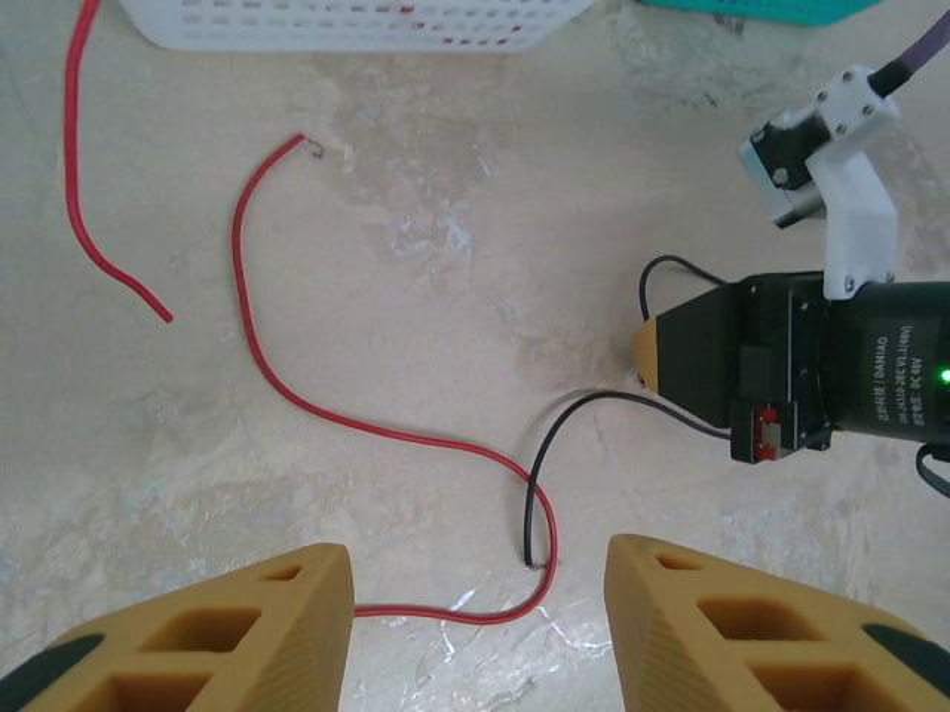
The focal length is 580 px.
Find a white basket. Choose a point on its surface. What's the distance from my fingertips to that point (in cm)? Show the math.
Where the fingertips would meet: at (474, 563), depth ≈ 9.4 cm
White basket: at (245, 25), depth ≈ 23.0 cm
Ahead = object depth - fingertip depth = 23.0 - 9.4 = 13.6 cm
Right of the fingertips ≈ -9.1 cm
Down from the fingertips ≈ -16.5 cm
Total distance = sqrt(ahead^2 + right^2 + down^2) = sqrt(13.6^2 + (-9.1)^2 + (-16.5)^2) = 23.2 cm
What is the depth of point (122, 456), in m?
0.210
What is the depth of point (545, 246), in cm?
30.1
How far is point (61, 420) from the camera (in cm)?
20.5
